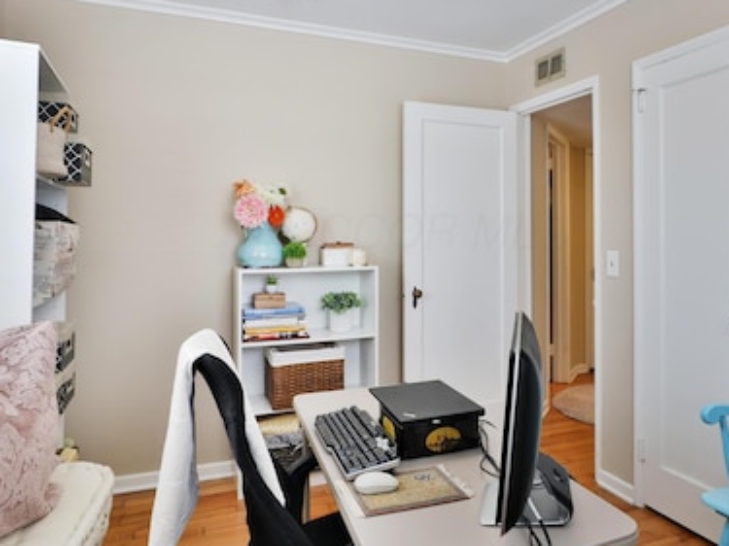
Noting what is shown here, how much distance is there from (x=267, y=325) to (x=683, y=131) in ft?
7.29

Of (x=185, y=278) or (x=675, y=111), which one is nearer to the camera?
(x=675, y=111)

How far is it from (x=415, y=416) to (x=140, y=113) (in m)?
2.41

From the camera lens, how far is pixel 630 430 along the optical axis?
287 centimetres

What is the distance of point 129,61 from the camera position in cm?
317

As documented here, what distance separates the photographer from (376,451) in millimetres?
1536

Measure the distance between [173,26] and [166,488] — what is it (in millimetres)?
2612

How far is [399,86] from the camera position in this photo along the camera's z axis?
11.8 feet

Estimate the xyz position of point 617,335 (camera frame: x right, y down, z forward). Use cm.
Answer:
(131, 32, 292)

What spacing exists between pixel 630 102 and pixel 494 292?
1463mm

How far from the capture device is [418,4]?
3.00 m

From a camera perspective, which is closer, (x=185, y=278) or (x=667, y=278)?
(x=667, y=278)

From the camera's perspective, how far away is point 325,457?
5.18 feet

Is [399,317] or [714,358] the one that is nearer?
[714,358]

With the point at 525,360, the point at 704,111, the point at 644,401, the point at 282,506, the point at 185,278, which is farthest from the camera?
the point at 185,278

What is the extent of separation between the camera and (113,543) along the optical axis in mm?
2786

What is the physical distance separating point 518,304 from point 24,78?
9.40 feet

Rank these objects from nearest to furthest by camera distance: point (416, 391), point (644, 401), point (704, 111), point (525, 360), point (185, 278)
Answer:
point (525, 360) → point (416, 391) → point (704, 111) → point (644, 401) → point (185, 278)

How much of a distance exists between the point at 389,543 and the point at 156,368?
2425 mm

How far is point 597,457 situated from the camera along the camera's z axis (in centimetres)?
311

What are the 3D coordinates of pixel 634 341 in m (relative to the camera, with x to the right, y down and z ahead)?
(1.33, 0.34, 2.77)

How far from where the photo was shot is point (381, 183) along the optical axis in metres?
3.60

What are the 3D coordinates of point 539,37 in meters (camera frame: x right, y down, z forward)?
(1.07, -1.44, 3.39)
